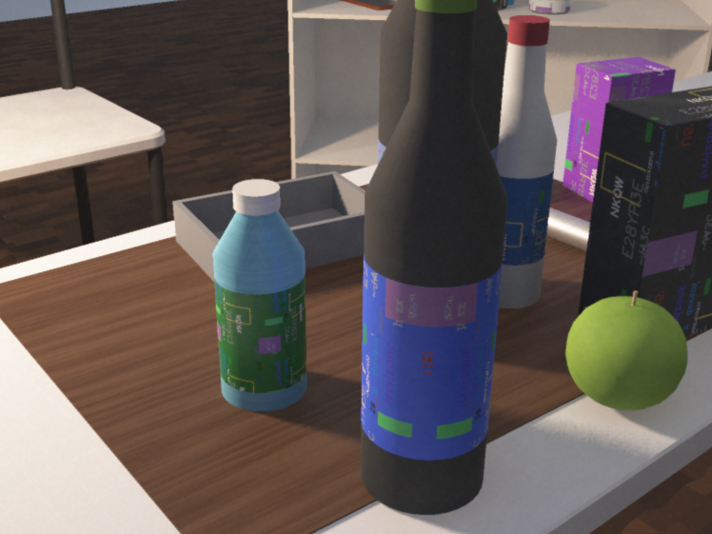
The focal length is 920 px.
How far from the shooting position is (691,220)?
0.67 metres

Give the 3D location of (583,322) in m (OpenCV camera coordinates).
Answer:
(0.154, 0.037, 0.623)

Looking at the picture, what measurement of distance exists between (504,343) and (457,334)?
23.7 centimetres

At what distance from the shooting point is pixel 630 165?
660mm

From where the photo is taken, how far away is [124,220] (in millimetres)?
2505

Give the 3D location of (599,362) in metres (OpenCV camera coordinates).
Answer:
(0.159, 0.062, 0.604)

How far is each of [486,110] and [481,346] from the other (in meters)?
0.20

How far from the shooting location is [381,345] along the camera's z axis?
0.50 meters

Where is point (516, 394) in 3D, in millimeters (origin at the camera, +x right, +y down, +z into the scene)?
(113, 90, 653)

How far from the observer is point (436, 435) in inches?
20.27

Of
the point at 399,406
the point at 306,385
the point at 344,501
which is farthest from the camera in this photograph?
the point at 306,385

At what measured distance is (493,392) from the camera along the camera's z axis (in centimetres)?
65.5

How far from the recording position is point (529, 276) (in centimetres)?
75.6

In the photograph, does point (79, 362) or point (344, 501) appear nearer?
point (344, 501)

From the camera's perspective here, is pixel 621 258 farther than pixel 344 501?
Yes

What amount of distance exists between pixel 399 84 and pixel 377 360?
0.21 metres

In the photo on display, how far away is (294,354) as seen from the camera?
0.62 meters

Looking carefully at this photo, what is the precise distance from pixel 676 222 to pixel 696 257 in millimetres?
44

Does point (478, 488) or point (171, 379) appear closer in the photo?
point (478, 488)

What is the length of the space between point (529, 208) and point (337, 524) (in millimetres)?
311

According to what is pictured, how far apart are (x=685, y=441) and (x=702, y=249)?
6.14 inches

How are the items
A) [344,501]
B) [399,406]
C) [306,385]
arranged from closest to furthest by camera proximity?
[399,406] → [344,501] → [306,385]

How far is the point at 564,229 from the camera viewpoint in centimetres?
86.8
